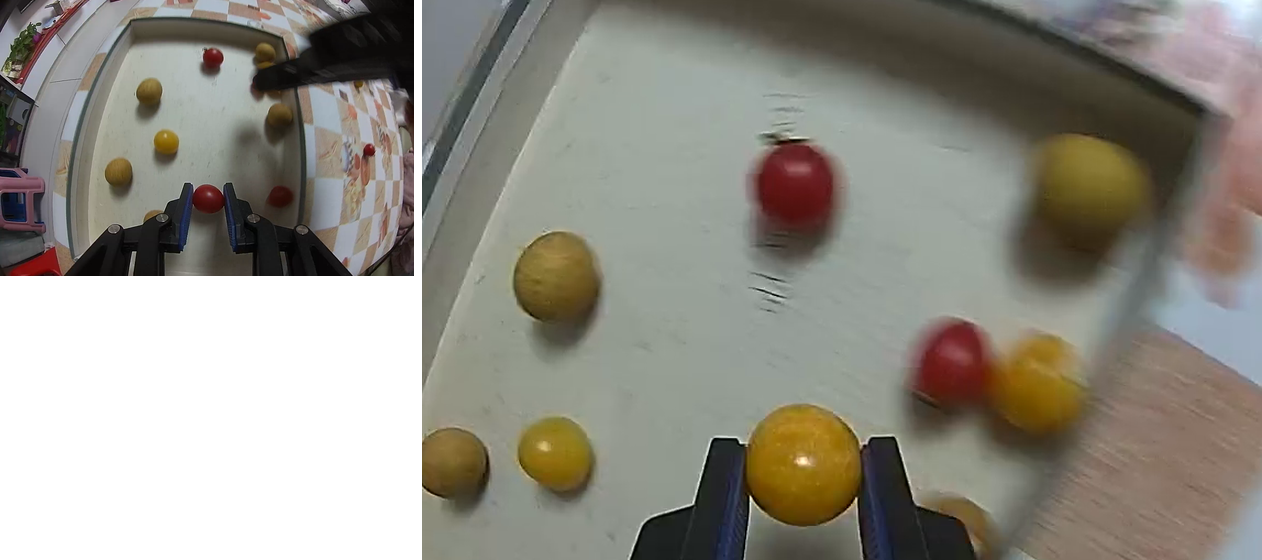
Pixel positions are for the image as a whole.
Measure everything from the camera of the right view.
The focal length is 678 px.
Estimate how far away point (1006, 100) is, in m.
0.165
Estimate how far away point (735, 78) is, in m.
0.196
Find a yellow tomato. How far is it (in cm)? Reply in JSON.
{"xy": [803, 462], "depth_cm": 11.3}
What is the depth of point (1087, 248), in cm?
15.4
